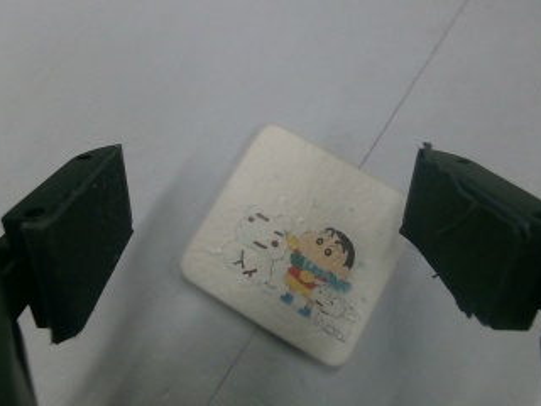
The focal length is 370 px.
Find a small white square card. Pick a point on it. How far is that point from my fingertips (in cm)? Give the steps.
Where the fingertips would meet: pixel (259, 187), depth ~ 10.8 cm
Small white square card: pixel (295, 249), depth ~ 11.2 cm
Forward = object depth - fingertip depth = 11.2 - 10.8 = 0.4 cm
Right of the fingertips ~ 1.1 cm
Down from the fingertips ~ 1.9 cm
Distance = sqrt(forward**2 + right**2 + down**2) = sqrt(0.4**2 + 1.1**2 + 1.9**2) = 2.2 cm
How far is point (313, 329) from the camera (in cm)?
10.8
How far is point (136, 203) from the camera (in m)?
0.12
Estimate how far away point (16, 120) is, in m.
0.13
